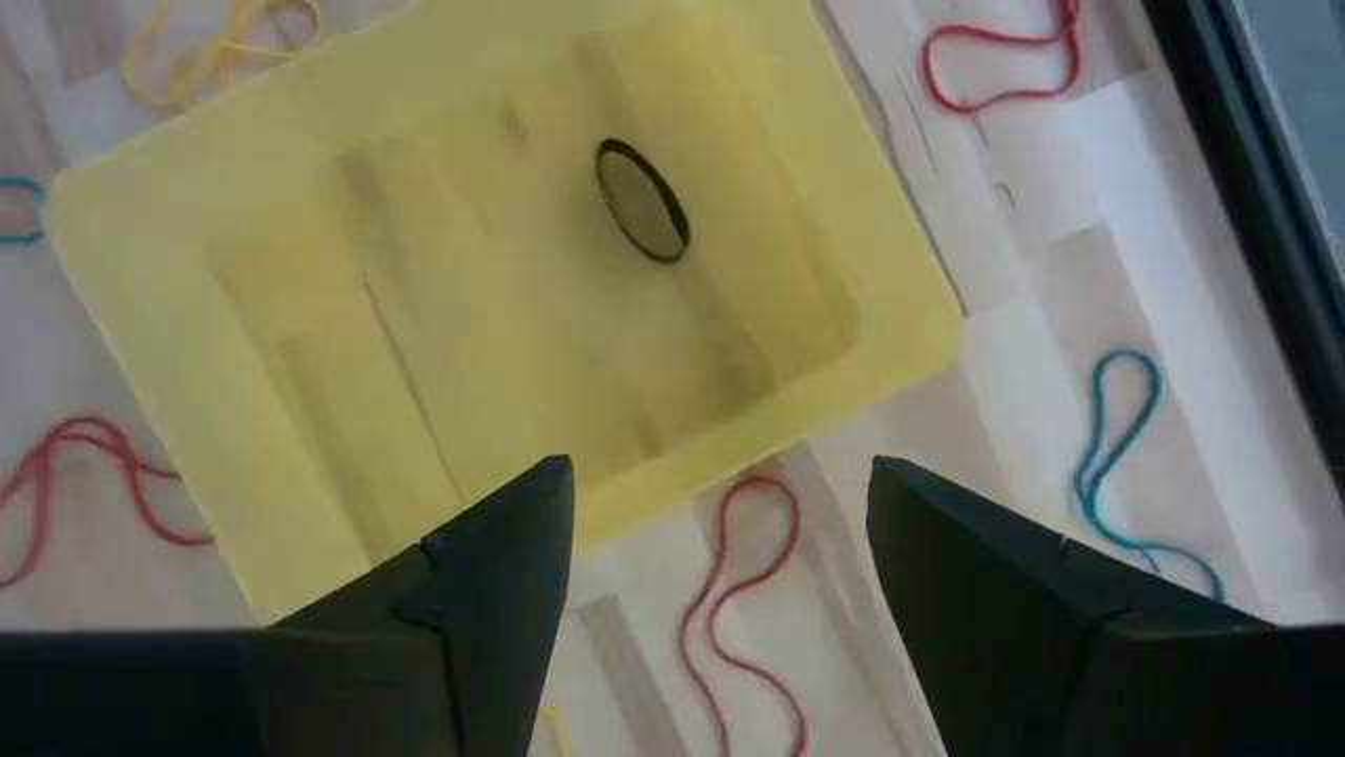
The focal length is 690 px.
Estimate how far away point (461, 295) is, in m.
0.285
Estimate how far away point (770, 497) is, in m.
0.294
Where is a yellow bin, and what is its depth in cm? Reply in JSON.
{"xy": [389, 316], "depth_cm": 28.4}
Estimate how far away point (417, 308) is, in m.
0.284
